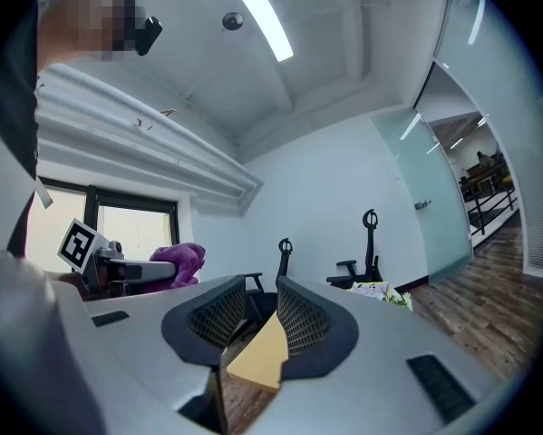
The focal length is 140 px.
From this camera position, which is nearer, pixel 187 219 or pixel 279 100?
pixel 187 219

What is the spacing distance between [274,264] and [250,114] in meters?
2.65

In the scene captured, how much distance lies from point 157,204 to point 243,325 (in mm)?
1814

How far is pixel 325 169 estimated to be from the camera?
177.3 centimetres

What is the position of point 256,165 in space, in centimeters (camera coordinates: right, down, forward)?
(-26.3, -89.6, 226.7)

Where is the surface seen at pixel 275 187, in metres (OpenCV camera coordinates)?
(0.057, -0.460, 2.072)

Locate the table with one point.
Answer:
[261, 351]

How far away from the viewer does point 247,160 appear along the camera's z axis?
7.783ft

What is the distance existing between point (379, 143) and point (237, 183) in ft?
6.99

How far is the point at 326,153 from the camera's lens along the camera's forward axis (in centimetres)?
178.1

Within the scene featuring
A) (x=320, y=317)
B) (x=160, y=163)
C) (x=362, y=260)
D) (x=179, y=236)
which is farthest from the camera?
(x=362, y=260)

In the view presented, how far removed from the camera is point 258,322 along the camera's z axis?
159.8 centimetres

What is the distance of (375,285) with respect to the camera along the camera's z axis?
0.57 metres

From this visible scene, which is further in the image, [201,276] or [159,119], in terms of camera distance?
[201,276]

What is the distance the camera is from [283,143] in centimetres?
208.7

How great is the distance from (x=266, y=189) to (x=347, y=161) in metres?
1.25

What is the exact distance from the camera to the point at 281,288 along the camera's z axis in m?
0.10

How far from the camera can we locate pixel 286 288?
9.5cm
